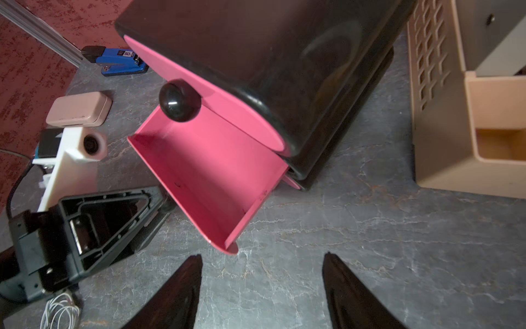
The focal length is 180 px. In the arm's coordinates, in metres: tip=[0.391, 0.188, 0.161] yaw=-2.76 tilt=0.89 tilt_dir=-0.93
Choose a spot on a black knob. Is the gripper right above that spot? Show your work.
Black knob: at (179, 98)
Spot straight below the gripper: (296, 253)
Gap right in the picture: about -0.057 m
Gap up in the picture: about 0.100 m
Picture right, in the arm's axes = (cos(yaw), sin(yaw)) = (cos(-2.76), sin(-2.76)) = (-0.928, -0.372)
Picture up, in the arm's axes = (-sin(yaw), cos(yaw)) = (0.372, -0.928)
Move = gap right * picture right + gap up * picture up = -0.057 * (-0.928, -0.372) + 0.100 * (0.372, -0.928) = (0.090, -0.072) m
Goal = tip + move = (0.391, 0.188) + (0.090, -0.072) = (0.481, 0.116) m
Length of the move = sqrt(0.090^2 + (-0.072)^2) = 0.115 m
Lined up (within 0.02 m)? 0.115 >= 0.02, so no
